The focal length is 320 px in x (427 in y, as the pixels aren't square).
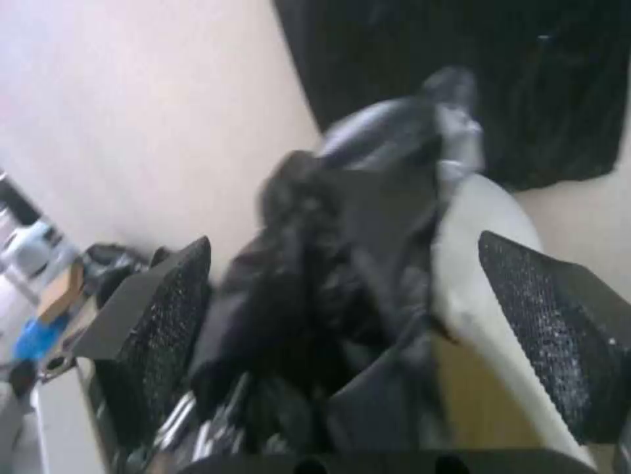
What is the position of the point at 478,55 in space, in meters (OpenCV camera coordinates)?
(0.145, -0.121, 0.283)

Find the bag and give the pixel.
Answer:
(342, 282)

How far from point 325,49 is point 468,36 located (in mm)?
136

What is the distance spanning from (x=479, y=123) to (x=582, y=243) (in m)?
0.18

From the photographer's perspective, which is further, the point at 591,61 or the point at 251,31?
the point at 251,31

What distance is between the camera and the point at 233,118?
1.559 feet

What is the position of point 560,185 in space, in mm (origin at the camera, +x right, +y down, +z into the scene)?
(258, -41, 335)

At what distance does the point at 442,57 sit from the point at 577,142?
0.470 feet

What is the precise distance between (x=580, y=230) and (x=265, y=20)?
1.301ft

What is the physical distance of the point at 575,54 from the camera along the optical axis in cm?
26.1

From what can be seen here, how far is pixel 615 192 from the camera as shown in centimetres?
31.7

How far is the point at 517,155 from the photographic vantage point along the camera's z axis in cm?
32.4

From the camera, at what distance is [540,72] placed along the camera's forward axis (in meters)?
0.28

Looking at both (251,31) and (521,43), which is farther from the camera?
(251,31)

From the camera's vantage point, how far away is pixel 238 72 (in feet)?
1.37

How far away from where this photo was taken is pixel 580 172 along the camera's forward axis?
1.035 ft

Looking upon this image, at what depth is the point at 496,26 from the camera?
0.872 feet
